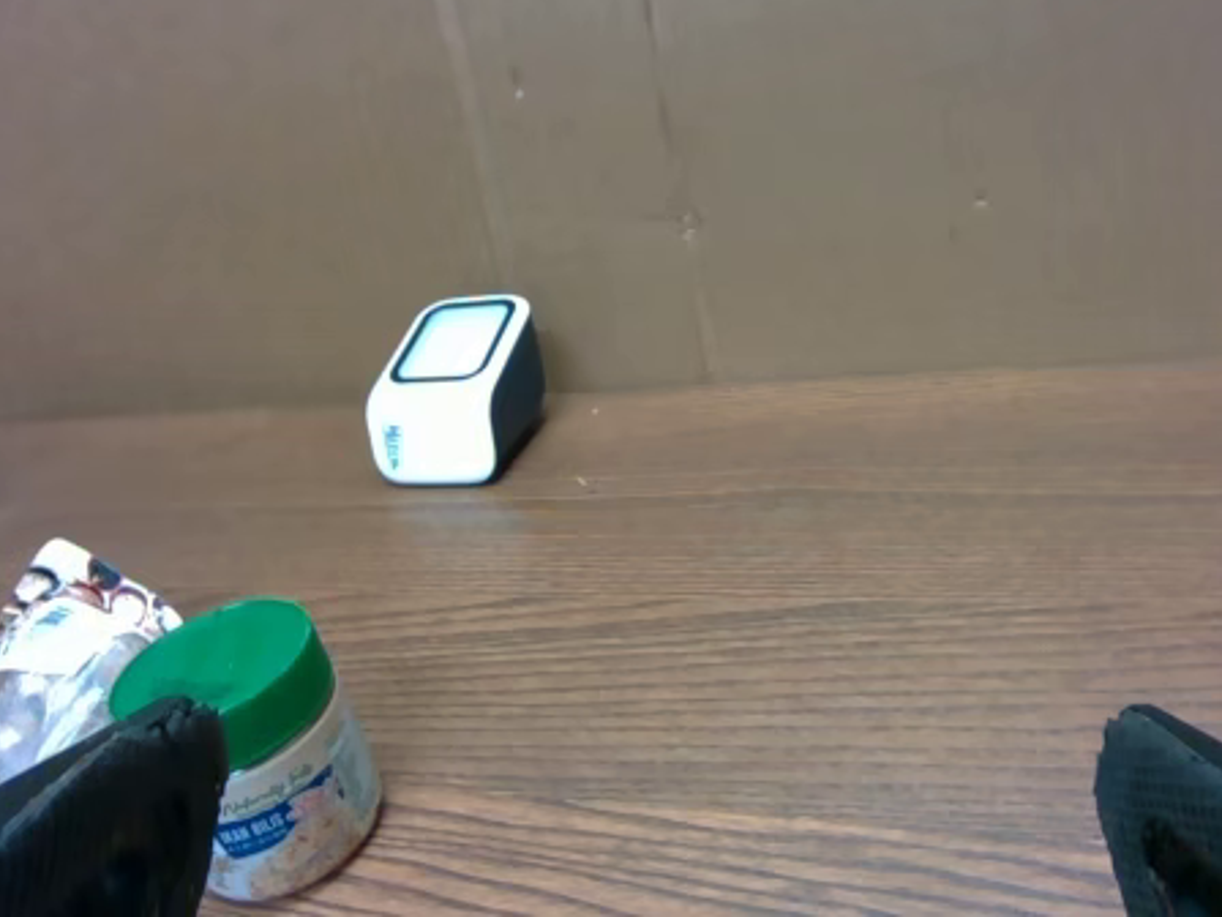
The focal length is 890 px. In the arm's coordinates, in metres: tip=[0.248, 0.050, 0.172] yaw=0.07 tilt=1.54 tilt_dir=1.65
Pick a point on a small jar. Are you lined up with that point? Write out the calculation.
Small jar: at (241, 659)
Going straight down, the gripper lands: below the picture
Offset right in the picture ≈ -0.166 m
Offset up in the picture ≈ 0.159 m
Picture right, in the arm's axes = (cos(yaw), sin(yaw)) = (cos(0.07), sin(0.07)) = (0.998, 0.070)
Picture up, in the arm's axes = (-sin(yaw), cos(yaw)) = (-0.070, 0.998)
Move = offset right * picture right + offset up * picture up = -0.166 * (0.998, 0.070) + 0.159 * (-0.070, 0.998) = (-0.177, 0.147) m
Target = tip + move = (0.248, 0.050) + (-0.177, 0.147) = (0.071, 0.197) m
Distance to move = sqrt((-0.177)^2 + 0.147^2) = 0.230 m
Lined up (within 0.02 m)? 0.230 >= 0.02, so no
